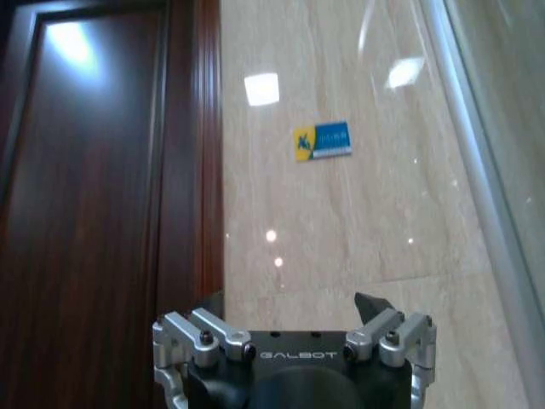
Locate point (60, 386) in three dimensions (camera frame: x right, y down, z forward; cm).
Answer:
(-48.1, 30.1, 61.1)

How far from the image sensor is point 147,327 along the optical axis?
2.024 ft

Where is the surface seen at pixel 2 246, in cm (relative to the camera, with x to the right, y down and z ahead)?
(-70.6, 7.6, 70.9)

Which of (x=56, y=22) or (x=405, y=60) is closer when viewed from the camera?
(x=405, y=60)

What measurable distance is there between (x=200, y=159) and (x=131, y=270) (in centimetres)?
27.1

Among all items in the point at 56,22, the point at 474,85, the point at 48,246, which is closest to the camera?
the point at 474,85

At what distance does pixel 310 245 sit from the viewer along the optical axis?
0.56 m

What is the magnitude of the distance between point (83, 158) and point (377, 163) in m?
0.75

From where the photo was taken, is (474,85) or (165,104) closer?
(474,85)

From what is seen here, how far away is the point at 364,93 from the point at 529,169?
0.33 meters

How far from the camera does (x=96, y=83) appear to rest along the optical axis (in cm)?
78.6

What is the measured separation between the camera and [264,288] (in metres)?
0.54

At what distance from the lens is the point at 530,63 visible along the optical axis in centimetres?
54.8

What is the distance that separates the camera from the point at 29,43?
86.2 cm

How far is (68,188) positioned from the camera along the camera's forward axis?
71.4cm

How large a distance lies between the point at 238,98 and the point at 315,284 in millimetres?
374

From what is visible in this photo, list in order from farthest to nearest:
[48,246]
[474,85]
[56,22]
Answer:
[56,22], [48,246], [474,85]

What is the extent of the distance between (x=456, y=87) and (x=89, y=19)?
1.03 meters

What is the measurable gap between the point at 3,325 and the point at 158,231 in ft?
1.38

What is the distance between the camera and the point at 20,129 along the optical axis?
77.7 cm

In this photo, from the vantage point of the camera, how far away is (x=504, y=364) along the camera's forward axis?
0.47 m

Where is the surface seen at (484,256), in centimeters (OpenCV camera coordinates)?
(40.0, 7.1, 52.3)

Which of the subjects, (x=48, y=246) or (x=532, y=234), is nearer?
(x=532, y=234)
